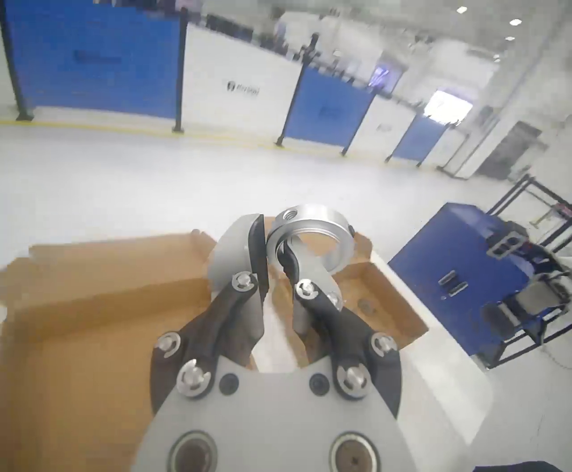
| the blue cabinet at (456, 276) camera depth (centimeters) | 106.5 |
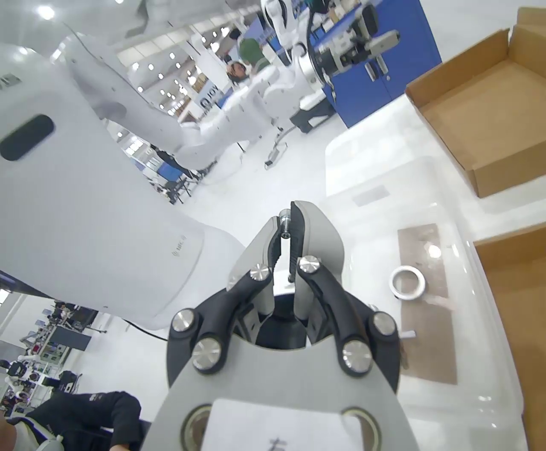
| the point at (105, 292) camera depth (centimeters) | 27.9 |
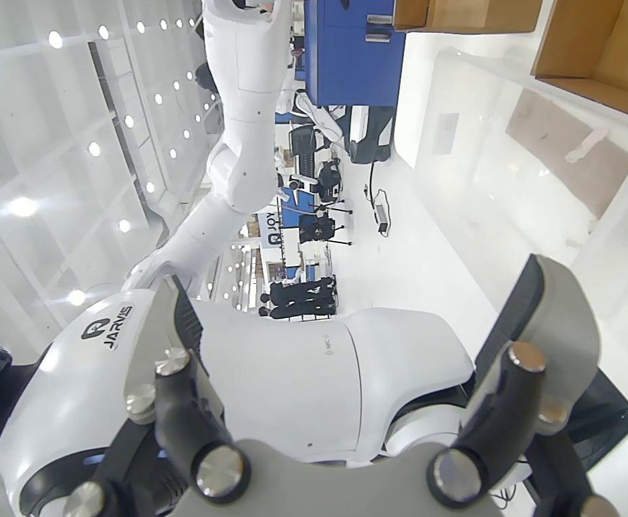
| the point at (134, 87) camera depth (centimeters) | 576.9 |
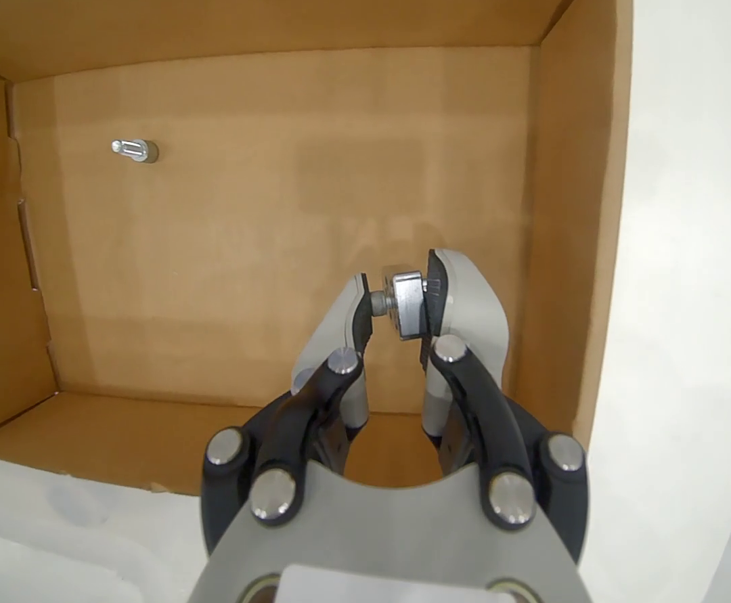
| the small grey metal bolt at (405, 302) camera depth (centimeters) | 11.8 |
